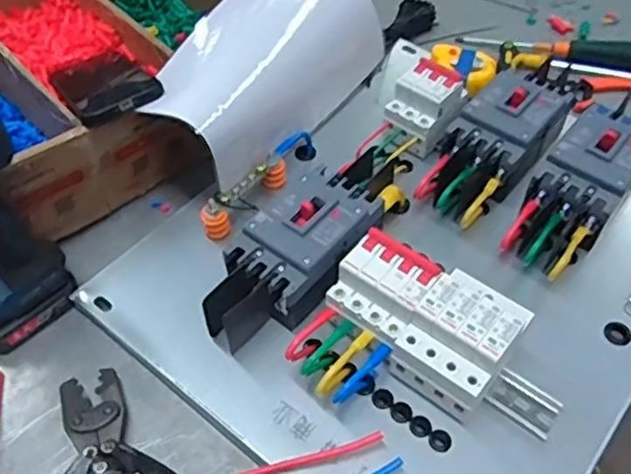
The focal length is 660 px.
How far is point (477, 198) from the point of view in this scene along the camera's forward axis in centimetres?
63.2

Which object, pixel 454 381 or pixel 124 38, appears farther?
pixel 124 38

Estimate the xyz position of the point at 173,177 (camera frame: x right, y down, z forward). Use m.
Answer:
(-0.153, -0.065, 0.713)

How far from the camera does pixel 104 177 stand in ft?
2.136

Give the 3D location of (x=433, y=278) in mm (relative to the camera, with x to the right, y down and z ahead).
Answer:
(91, 32, 511)

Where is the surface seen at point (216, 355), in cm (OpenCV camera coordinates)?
(-8.3, 9.9, 55.5)

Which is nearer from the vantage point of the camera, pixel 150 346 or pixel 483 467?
pixel 483 467

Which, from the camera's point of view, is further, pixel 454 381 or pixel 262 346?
pixel 262 346

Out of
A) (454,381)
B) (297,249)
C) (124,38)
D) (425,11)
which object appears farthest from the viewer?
(425,11)

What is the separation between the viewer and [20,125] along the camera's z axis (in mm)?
727

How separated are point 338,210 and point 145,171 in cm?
23.5

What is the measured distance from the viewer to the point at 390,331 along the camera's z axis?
0.514 m

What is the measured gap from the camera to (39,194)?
2.019ft

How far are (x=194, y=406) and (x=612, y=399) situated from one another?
33.7 centimetres

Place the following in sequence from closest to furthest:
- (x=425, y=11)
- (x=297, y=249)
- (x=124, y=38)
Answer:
(x=297, y=249) → (x=124, y=38) → (x=425, y=11)

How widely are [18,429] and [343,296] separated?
11.21 inches

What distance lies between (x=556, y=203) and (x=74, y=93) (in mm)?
636

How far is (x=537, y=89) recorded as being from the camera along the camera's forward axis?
0.668m

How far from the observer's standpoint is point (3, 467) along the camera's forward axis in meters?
0.514

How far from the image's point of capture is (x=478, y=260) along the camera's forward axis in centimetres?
62.1

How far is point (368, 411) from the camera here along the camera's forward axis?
1.718 feet

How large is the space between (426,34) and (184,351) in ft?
1.773

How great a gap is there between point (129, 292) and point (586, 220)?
0.422 metres
